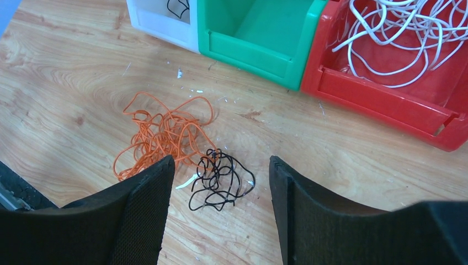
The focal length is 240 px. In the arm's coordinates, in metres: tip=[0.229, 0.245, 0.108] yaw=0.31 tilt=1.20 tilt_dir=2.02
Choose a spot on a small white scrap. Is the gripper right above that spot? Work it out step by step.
Small white scrap: at (192, 179)
Going straight down, the gripper lands at: (259, 179)
Offset right in the picture ≈ -0.075 m
Offset up in the picture ≈ 0.002 m
Picture right, in the arm's axes = (cos(yaw), sin(yaw)) = (cos(0.31), sin(0.31)) = (0.952, 0.305)
Picture up, in the arm's axes = (-sin(yaw), cos(yaw)) = (-0.305, 0.952)
Move = offset right × picture right + offset up × picture up = -0.075 × (0.952, 0.305) + 0.002 × (-0.305, 0.952) = (-0.072, -0.021) m
Goal = tip + move = (0.229, 0.245) + (-0.072, -0.021) = (0.157, 0.224) m
Distance to move = √((-0.072)² + (-0.021)²) = 0.075 m
Lined up (within 0.02 m)? 0.075 ≥ 0.02, so no
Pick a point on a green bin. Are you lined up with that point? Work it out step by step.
Green bin: at (255, 32)
Going straight down, the gripper lands at: (259, 179)
Offset right in the picture ≈ 0.004 m
Offset up in the picture ≈ 0.168 m
Picture right, in the arm's axes = (cos(yaw), sin(yaw)) = (cos(0.31), sin(0.31)) = (0.952, 0.305)
Picture up, in the arm's axes = (-sin(yaw), cos(yaw)) = (-0.305, 0.952)
Move = offset right × picture right + offset up × picture up = 0.004 × (0.952, 0.305) + 0.168 × (-0.305, 0.952) = (-0.047, 0.161) m
Goal = tip + move = (0.229, 0.245) + (-0.047, 0.161) = (0.182, 0.406) m
Distance to move = √((-0.047)² + 0.161²) = 0.168 m
Lined up (within 0.02 m)? 0.168 ≥ 0.02, so no
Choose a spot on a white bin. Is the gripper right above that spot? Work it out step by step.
White bin: at (153, 19)
Going straight down, the gripper lands at: (259, 179)
Offset right in the picture ≈ -0.112 m
Offset up in the picture ≈ 0.190 m
Picture right, in the arm's axes = (cos(yaw), sin(yaw)) = (cos(0.31), sin(0.31)) = (0.952, 0.305)
Picture up, in the arm's axes = (-sin(yaw), cos(yaw)) = (-0.305, 0.952)
Move = offset right × picture right + offset up × picture up = -0.112 × (0.952, 0.305) + 0.190 × (-0.305, 0.952) = (-0.165, 0.147) m
Goal = tip + move = (0.229, 0.245) + (-0.165, 0.147) = (0.064, 0.392) m
Distance to move = √((-0.165)² + 0.147²) = 0.221 m
Lined up (within 0.02 m)? 0.221 ≥ 0.02, so no
